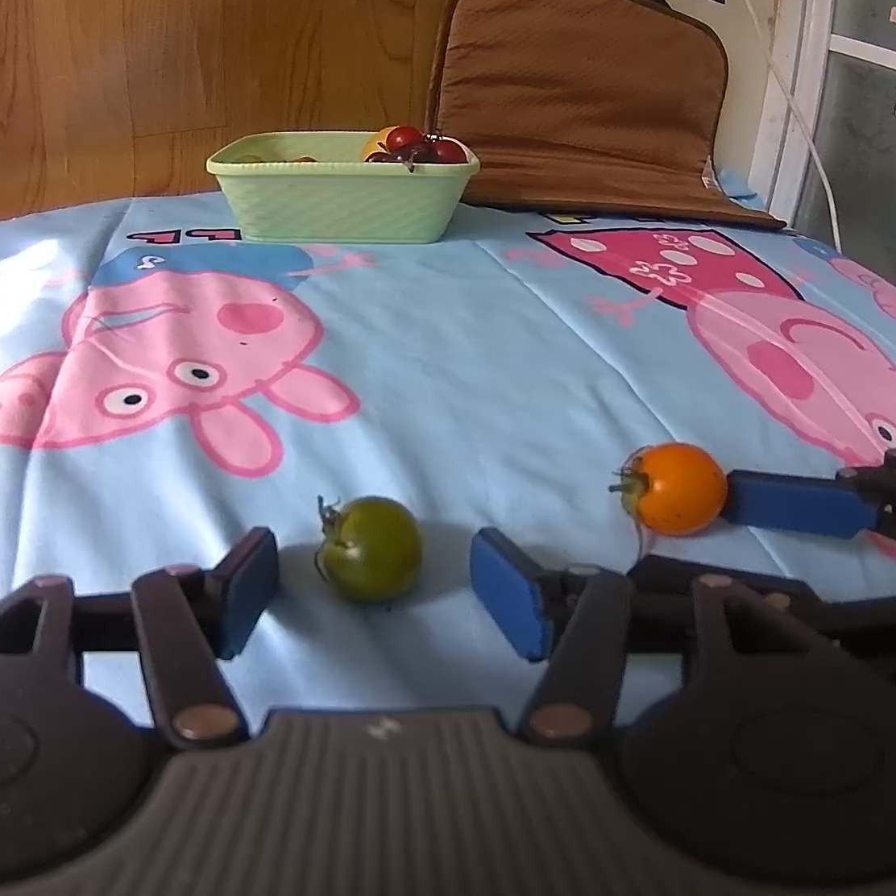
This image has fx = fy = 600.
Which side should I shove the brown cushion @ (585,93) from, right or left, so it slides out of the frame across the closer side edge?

Left

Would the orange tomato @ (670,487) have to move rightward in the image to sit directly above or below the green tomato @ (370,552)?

No

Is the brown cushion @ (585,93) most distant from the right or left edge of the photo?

Left

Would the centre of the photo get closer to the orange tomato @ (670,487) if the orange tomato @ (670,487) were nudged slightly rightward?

No

